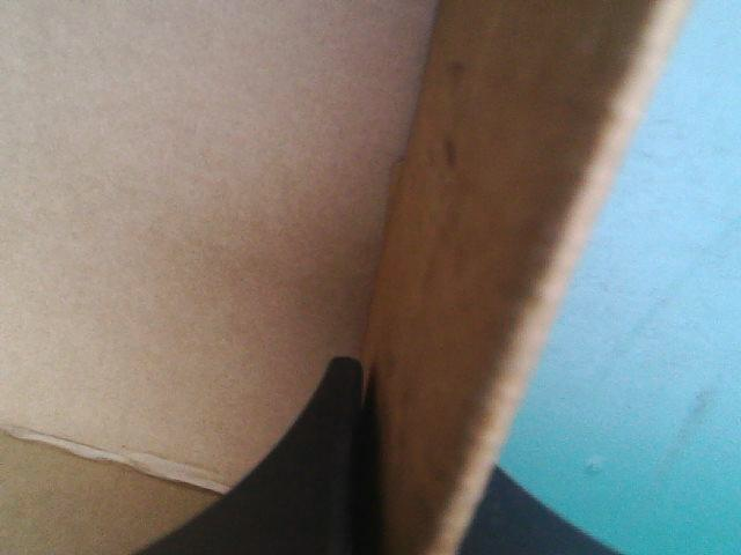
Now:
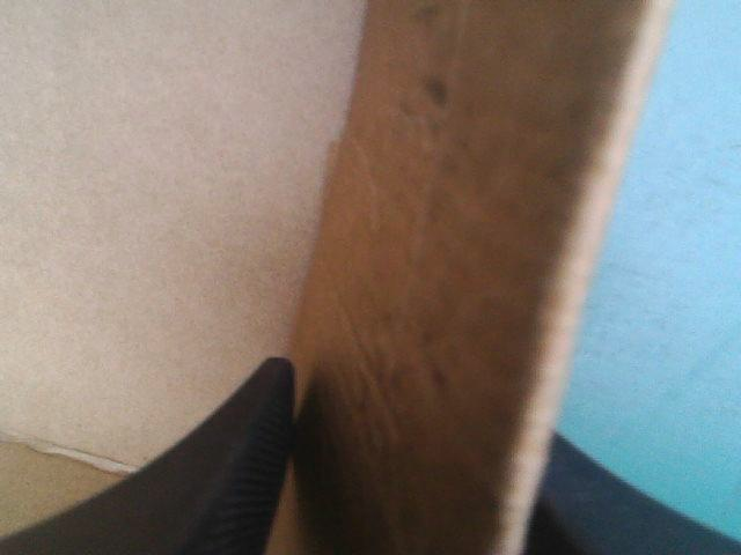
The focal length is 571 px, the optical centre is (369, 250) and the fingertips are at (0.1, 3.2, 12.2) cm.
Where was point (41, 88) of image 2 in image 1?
[7, 76]
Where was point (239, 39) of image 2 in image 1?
[224, 35]
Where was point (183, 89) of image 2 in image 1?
[166, 85]
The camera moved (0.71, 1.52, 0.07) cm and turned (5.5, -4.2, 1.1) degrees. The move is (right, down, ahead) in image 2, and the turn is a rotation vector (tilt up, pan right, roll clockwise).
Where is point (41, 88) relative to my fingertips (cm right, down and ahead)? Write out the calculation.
In image 1: (7, 76)
Lens distortion: small
Without the rotation = (7, 76) rotated by (-5.5, 4.2, -1.1) degrees = (68, 146)
Parallax in y = 146 - 88 = 58 px
Pixels from centre = 146 - 250 = -104 px
Depth = (focal length * move down - pixels from centre * move ahead) / parallax = (571 * 1.52 - (-104) * 0.07) / 58 = (867.92 - (-7.28)) / 58 = 875.2 / 58 = 15.1 cm
Right of the camera = (x - centre x) * depth / focal length = (41 - 369) * 15.1 / 571 = -8.7 cm
Down from the camera = (y - centre y) * depth / focal length = (88 - 250) * 15.1 / 571 = -4.3 cm
Offset = (right, down, depth) - fingertips = (-8.7, -4.3, 15.1) - (0.1, 3.2, 12.2) = (-8.8, -7.5, 2.9) cm
Between the fingers? no
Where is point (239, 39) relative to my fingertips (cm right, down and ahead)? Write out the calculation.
In image 1: (224, 35)
Lens distortion: small
Without the rotation = (224, 35) rotated by (-5.5, 4.2, -1.1) degrees = (268, 101)
Parallax in y = 101 - 39 = 62 px
Pixels from centre = 101 - 250 = -149 px
Depth = (focal length * move down - pixels from centre * move ahead) / parallax = (571 * 1.52 - (-149) * 0.07) / 62 = (867.92 - (-10.43)) / 62 = 878.35 / 62 = 14.2 cm
Right of the camera = (x - centre x) * depth / focal length = (239 - 369) * 14.2 / 571 = -3.2 cm
Down from the camera = (y - centre y) * depth / focal length = (39 - 250) * 14.2 / 571 = -5.2 cm
Offset = (right, down, depth) - fingertips = (-3.2, -5.2, 14.2) - (0.1, 3.2, 12.2) = (-3.3, -8.4, 2.0) cm
Between the fingers? no
